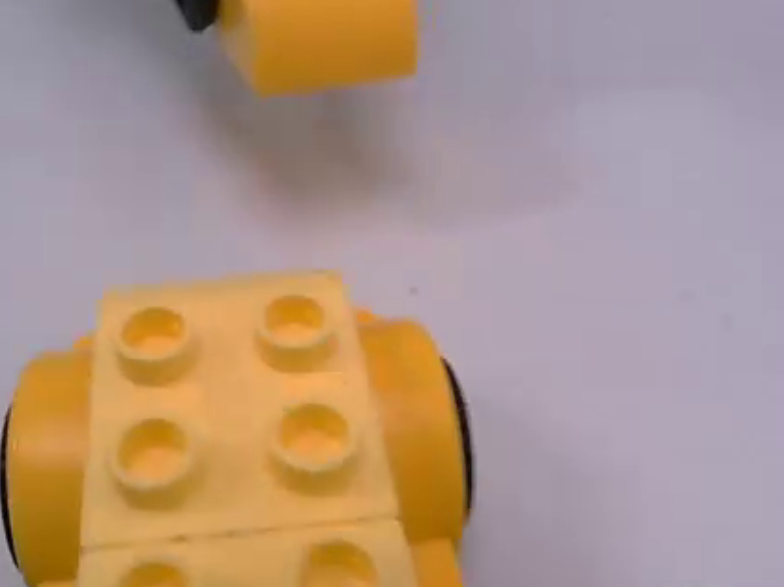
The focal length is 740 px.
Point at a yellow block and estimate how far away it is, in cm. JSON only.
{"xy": [317, 2], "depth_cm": 13.3}
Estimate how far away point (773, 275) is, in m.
0.150
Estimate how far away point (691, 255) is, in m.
0.155
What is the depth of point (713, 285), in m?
0.149
